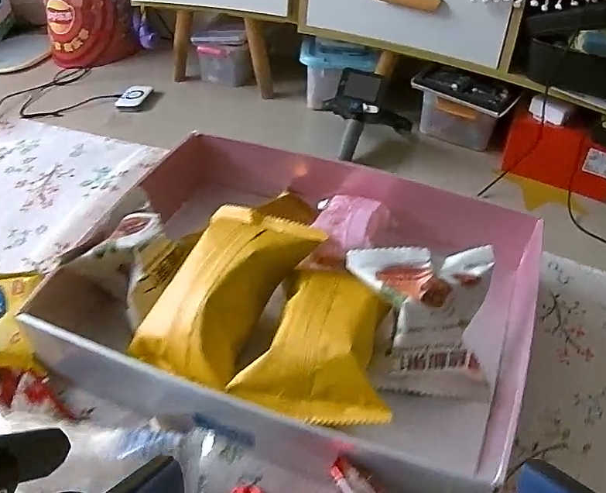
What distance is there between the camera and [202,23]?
1.201 metres

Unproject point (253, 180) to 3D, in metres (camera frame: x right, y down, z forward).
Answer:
(-0.036, -0.047, 0.413)

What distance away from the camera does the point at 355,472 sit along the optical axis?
22.9 centimetres

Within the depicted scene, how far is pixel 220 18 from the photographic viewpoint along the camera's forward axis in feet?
3.909

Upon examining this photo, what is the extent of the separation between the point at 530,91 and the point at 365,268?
89.3 centimetres

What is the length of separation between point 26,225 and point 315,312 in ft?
0.838

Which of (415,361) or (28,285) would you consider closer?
(415,361)

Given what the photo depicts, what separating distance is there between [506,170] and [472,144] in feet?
0.296

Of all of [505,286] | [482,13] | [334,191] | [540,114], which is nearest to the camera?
[505,286]

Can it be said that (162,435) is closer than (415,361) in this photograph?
Yes

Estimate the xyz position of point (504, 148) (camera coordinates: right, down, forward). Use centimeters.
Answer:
(39.8, -20.5, 109.9)

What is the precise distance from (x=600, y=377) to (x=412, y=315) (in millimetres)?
143

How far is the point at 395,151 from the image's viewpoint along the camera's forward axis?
3.544 ft

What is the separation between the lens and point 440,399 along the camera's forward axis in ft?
0.957

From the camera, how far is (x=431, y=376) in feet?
0.921

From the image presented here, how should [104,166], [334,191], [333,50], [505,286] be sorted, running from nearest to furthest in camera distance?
[505,286]
[334,191]
[104,166]
[333,50]

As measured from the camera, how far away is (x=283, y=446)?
244 mm

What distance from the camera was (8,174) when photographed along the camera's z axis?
450 millimetres

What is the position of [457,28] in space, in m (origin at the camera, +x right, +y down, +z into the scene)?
(0.257, -0.385, 0.924)

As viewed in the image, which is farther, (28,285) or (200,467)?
(28,285)

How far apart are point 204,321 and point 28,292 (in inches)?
5.31

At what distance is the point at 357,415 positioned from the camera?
9.52 inches

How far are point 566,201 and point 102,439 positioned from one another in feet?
3.157
